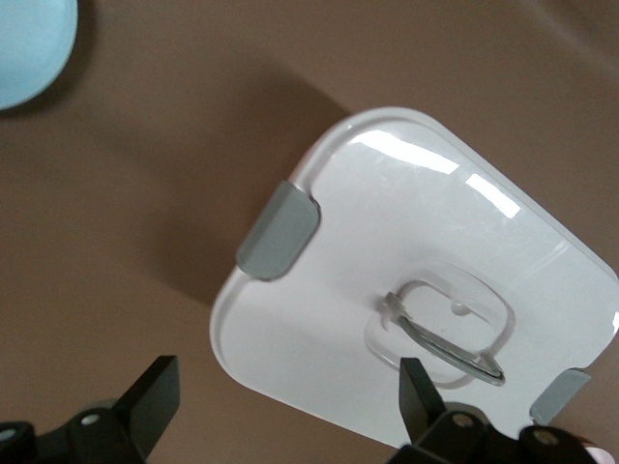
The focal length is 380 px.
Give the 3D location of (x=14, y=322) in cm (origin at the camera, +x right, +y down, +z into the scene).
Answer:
(-30.9, 9.0, 38.6)

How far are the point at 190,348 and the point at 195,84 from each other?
28.8 centimetres

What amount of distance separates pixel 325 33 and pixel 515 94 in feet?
0.724

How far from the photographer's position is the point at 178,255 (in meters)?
0.396

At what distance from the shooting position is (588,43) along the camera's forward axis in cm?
40.4

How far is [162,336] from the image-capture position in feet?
1.389

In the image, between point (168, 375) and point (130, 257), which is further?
point (130, 257)

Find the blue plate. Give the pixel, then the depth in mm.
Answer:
[28,44], 307 mm

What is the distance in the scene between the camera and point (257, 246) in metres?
0.244

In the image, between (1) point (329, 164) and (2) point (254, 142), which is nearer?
(1) point (329, 164)

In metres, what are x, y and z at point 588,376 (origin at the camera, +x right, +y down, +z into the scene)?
(0.251, 0.128, 0.338)

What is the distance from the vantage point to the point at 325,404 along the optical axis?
0.304 m

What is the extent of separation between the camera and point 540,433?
0.320 feet

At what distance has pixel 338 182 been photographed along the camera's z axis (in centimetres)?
24.1

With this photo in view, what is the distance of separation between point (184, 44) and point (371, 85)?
18.1 centimetres

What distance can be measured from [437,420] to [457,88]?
0.372m

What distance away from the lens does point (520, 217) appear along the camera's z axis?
0.274 m

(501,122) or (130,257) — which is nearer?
(130,257)

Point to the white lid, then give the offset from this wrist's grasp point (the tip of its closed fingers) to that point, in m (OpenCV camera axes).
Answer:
[426, 280], offset (0.095, -0.029, 0.115)
